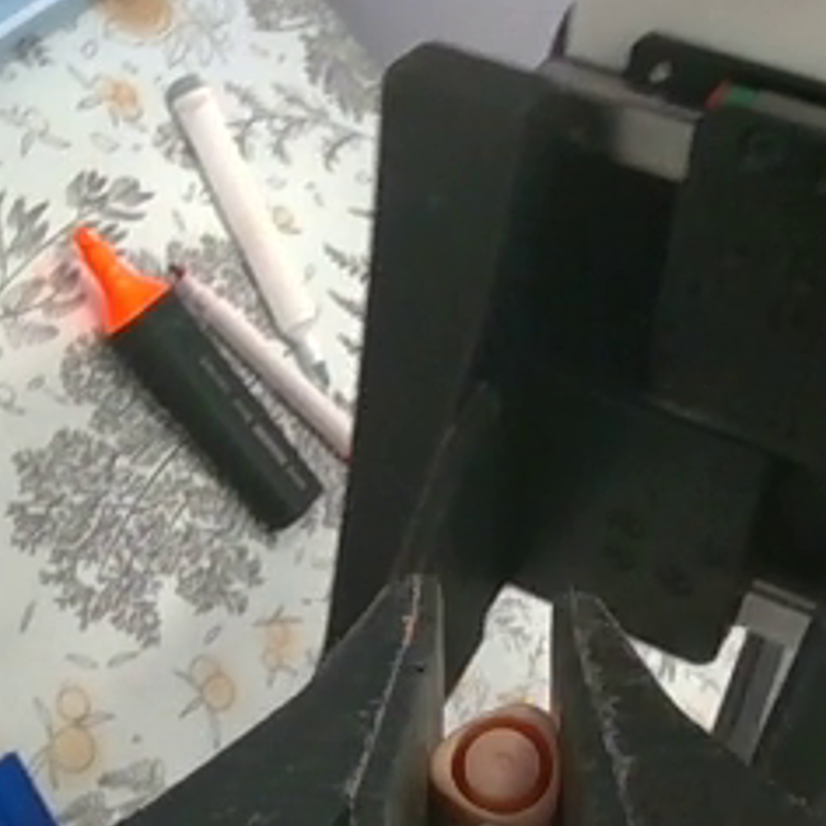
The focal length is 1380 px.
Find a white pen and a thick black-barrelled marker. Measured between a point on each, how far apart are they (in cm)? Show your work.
White pen: pixel (197, 110), depth ≈ 44.5 cm
Thick black-barrelled marker: pixel (159, 337), depth ≈ 37.6 cm
Difference in the image plane ≈ 8.0 cm
Depth difference = 44.5 − 37.6 = 6.9 cm
Distance = √(difference in the image plane² + depth difference²) = √(8.0² + 6.9²) = 10.6 cm
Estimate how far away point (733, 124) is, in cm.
17.1
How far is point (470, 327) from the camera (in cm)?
18.1
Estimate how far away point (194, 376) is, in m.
0.381
